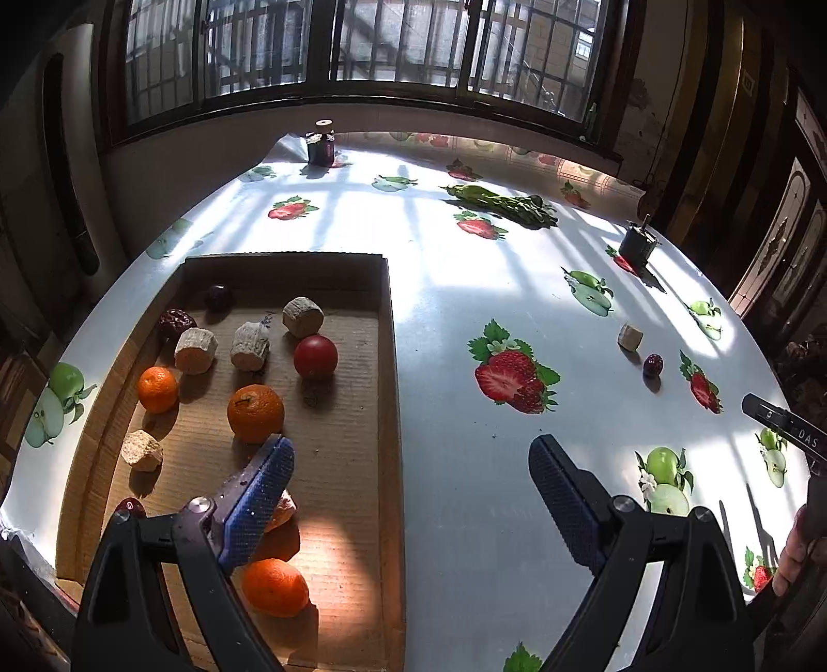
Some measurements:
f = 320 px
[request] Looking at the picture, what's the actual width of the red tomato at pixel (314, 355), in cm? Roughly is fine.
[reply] around 3 centimetres
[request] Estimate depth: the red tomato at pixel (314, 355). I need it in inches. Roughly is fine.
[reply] around 8 inches
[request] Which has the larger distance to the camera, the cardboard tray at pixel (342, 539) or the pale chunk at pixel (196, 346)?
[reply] the pale chunk
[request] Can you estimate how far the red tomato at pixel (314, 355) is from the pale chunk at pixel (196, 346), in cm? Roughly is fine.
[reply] around 9 centimetres
